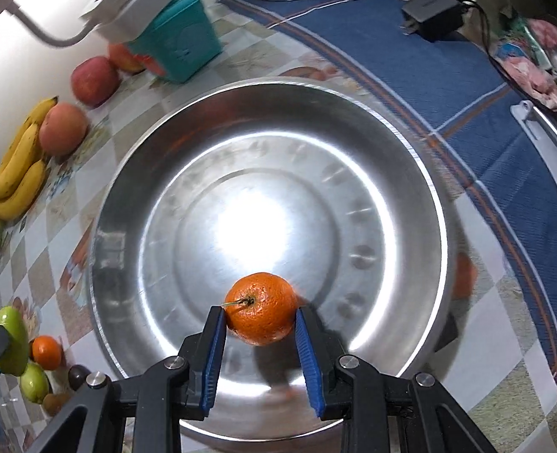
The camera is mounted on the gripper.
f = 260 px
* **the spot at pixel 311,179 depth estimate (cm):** 17
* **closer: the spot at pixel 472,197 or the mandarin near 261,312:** mandarin near 261,312
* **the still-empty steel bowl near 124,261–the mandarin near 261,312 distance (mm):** 123
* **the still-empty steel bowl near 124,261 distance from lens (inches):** 7
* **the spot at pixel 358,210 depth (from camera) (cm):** 16
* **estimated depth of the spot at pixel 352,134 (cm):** 16
